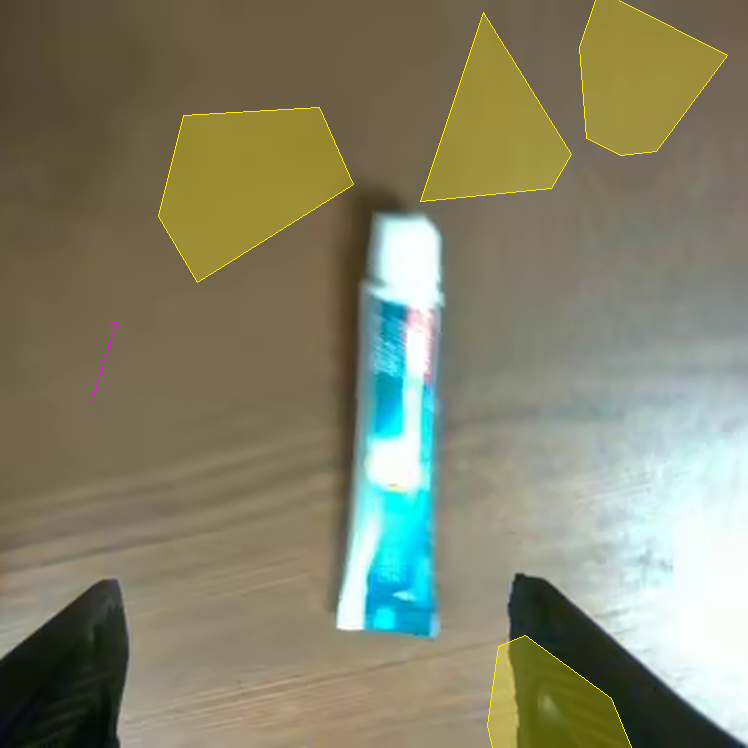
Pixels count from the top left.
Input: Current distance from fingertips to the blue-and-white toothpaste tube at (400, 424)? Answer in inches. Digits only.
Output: 5
